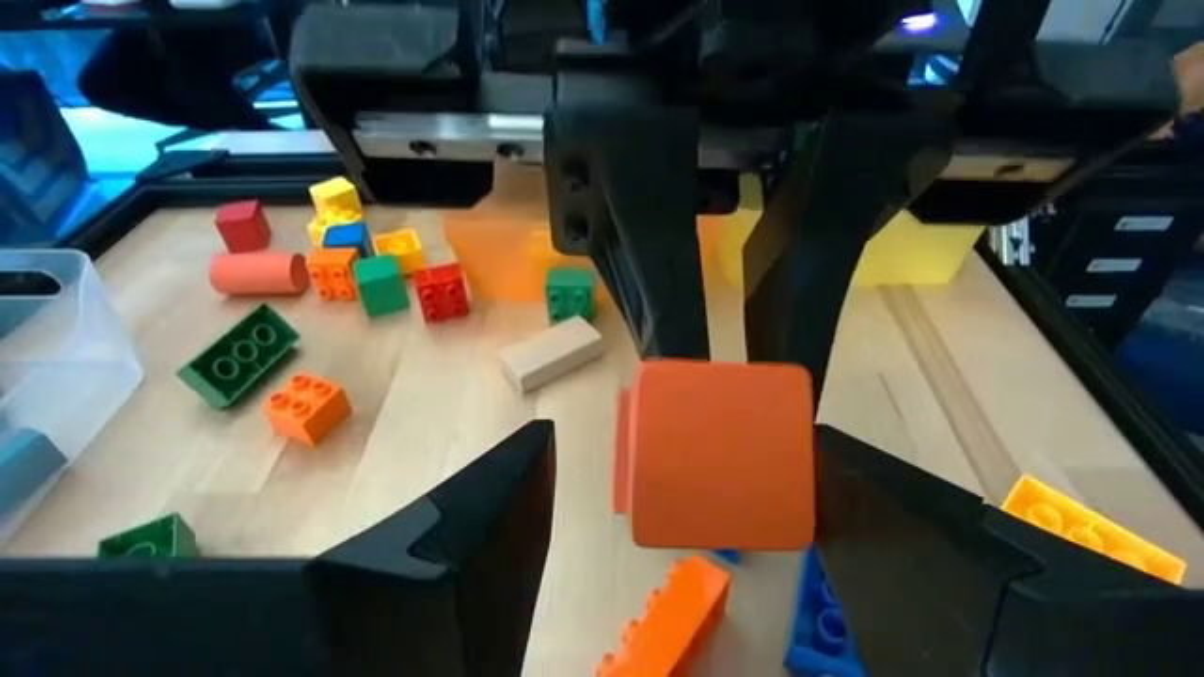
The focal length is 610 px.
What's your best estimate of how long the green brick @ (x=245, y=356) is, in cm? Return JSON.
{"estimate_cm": 6.6}
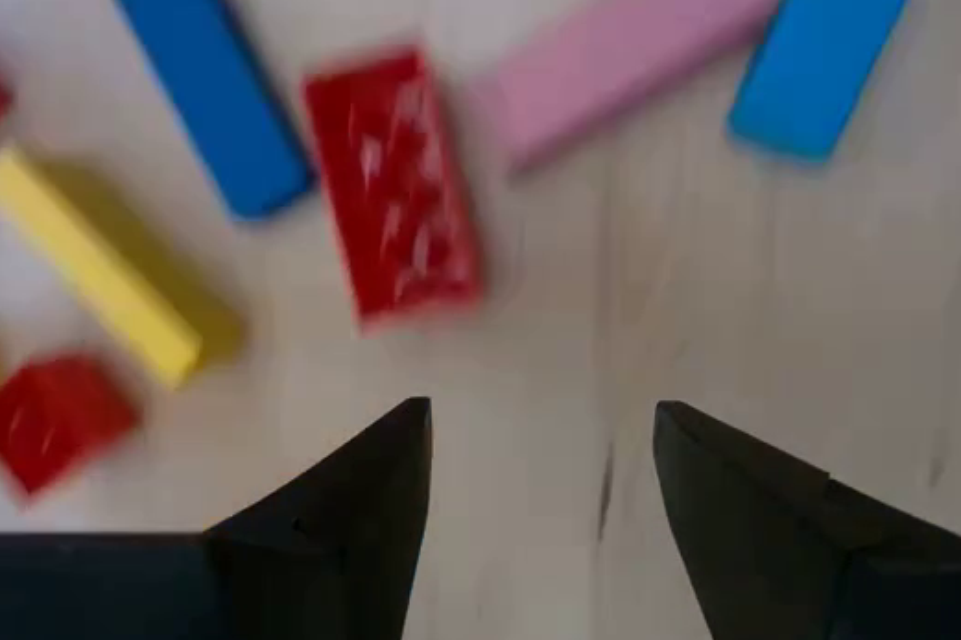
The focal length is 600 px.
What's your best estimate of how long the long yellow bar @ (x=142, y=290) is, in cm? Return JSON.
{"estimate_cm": 7.7}
